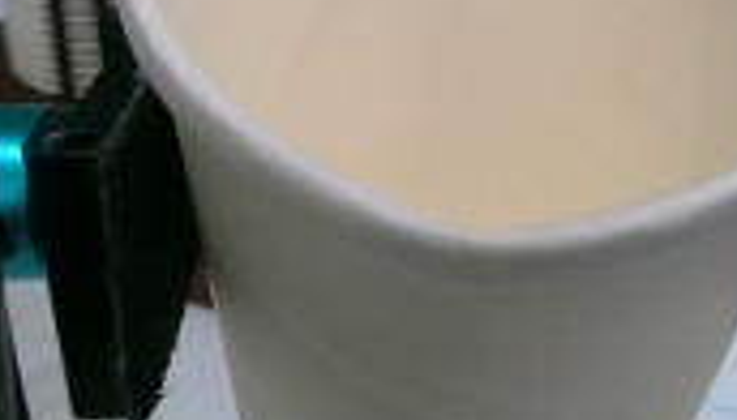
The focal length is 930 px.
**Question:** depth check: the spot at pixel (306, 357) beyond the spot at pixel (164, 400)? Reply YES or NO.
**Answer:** NO.

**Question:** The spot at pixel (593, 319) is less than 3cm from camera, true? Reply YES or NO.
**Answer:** NO.

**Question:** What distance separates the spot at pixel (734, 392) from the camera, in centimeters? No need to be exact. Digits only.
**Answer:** 26

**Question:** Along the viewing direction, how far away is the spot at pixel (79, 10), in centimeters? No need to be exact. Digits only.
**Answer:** 31

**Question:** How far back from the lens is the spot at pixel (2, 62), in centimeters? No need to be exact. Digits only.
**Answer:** 35

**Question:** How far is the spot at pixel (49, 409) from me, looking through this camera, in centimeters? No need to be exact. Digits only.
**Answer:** 25

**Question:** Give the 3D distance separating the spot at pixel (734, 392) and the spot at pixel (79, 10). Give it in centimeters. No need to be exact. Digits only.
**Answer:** 23

